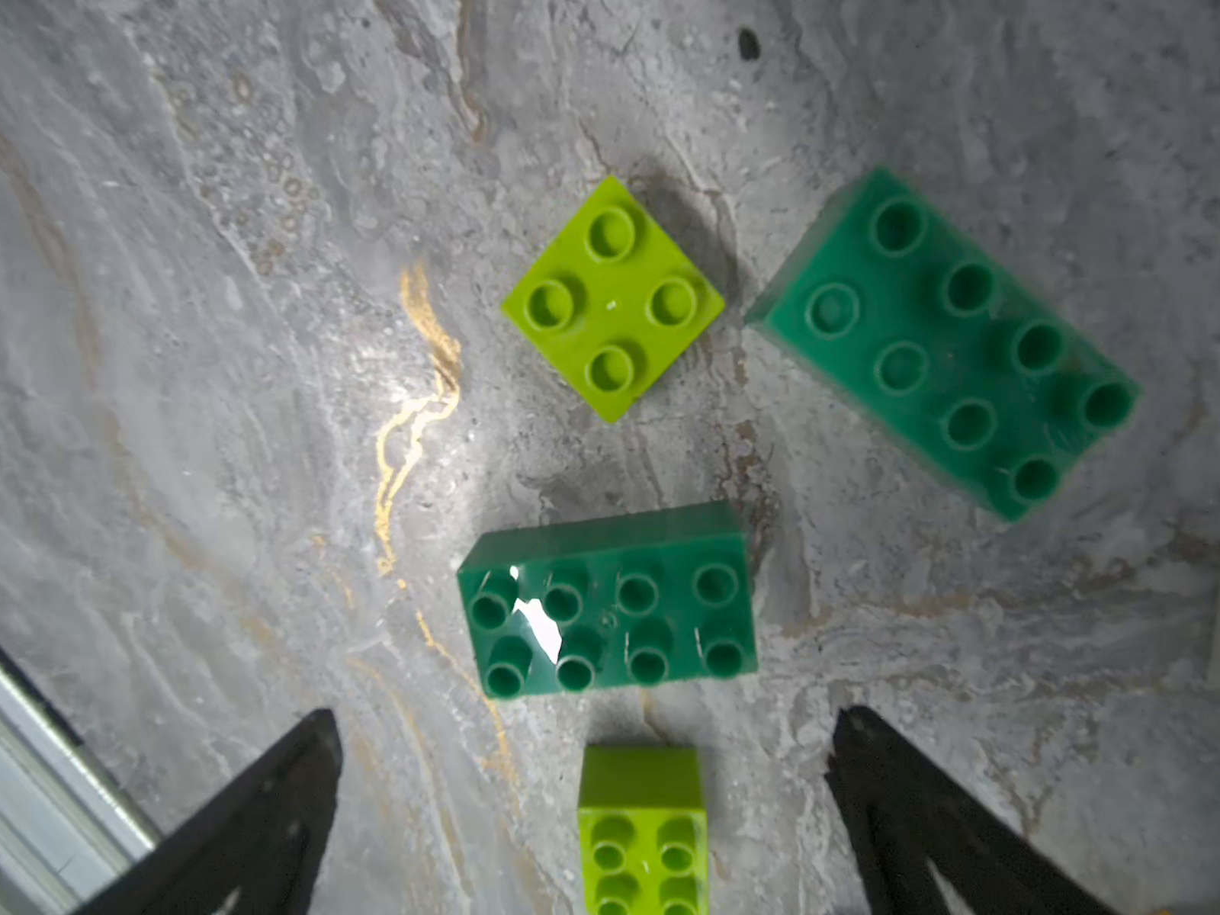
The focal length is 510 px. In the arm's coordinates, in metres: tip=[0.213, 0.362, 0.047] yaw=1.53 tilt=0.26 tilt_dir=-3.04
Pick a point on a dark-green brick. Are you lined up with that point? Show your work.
Dark-green brick: at (609, 601)
Spot straight below the gripper: (600, 686)
Error right in the image: about 0.001 m
Error up in the image: about 0.018 m
Image right, in the arm's axes = (cos(yaw), sin(yaw)) = (cos(1.53), sin(1.53)) = (0.041, 0.999)
Image up, in the arm's axes = (-sin(yaw), cos(yaw)) = (-0.999, 0.041)
Move = error right * image right + error up * image up = 0.001 * (0.041, 0.999) + 0.018 * (-0.999, 0.041) = (-0.018, 0.002) m
New position = tip + move = (0.213, 0.362) + (-0.018, 0.002) = (0.195, 0.364) m
Distance to move = sqrt((-0.018)^2 + 0.002^2) = 0.018 m
Lined up (within 0.02 m)? 0.018 < 0.02, so yes
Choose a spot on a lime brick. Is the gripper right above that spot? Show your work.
Lime brick: at (641, 824)
Spot straight below the gripper: (600, 686)
Error right in the image: about 0.010 m
Error up in the image: about -0.038 m
Image right, in the arm's axes = (cos(yaw), sin(yaw)) = (cos(1.53), sin(1.53)) = (0.041, 0.999)
Image up, in the arm's axes = (-sin(yaw), cos(yaw)) = (-0.999, 0.041)
Move = error right * image right + error up * image up = 0.010 * (0.041, 0.999) + (-0.038) * (-0.999, 0.041) = (0.038, 0.008) m
New position = tip + move = (0.213, 0.362) + (0.038, 0.008) = (0.251, 0.370) m
Distance to move = sqrt(0.038^2 + 0.008^2) = 0.039 m
Lined up (within 0.02 m)? 0.039 >= 0.02, so no
